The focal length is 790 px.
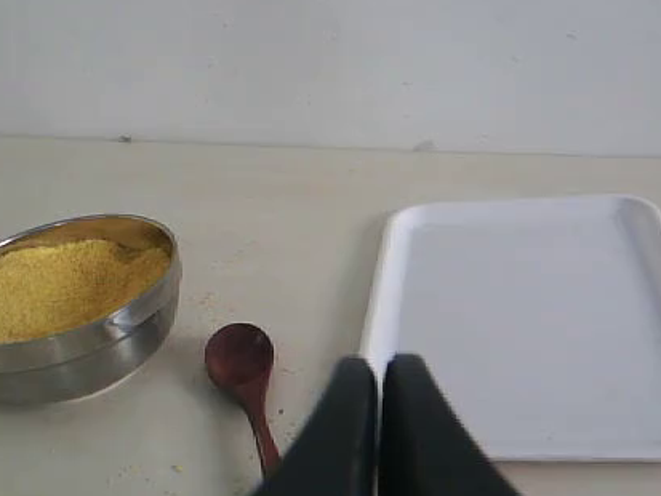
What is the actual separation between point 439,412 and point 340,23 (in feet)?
2.013

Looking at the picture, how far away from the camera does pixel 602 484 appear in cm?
36.5

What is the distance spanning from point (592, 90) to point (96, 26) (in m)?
0.463

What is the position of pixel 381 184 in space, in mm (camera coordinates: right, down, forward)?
(44, -54, 667)

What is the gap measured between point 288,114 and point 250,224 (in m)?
0.154

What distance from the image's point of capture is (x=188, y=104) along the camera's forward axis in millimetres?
776

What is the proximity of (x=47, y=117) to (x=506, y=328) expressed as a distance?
1.900 feet

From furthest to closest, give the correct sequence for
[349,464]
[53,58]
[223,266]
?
1. [53,58]
2. [223,266]
3. [349,464]

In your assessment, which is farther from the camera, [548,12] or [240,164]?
[240,164]

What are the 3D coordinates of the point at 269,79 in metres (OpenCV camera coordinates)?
(-0.056, -0.156, 0.727)

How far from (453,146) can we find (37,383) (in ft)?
1.338

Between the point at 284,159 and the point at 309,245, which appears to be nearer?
the point at 309,245

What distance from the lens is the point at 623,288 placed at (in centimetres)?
49.1

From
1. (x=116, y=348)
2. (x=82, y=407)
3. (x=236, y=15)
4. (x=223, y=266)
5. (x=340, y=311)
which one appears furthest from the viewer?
(x=236, y=15)

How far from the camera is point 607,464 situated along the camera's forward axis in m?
0.374

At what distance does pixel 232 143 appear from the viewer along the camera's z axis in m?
0.787

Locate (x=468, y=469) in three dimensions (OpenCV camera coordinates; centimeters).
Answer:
(1.5, 2.4, 8.5)

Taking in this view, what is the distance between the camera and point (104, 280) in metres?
0.510

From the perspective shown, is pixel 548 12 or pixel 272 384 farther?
pixel 548 12

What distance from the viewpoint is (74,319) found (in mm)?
473

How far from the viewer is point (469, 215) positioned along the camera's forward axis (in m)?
0.591

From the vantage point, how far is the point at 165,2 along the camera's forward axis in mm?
719

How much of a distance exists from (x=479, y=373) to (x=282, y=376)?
0.372 ft
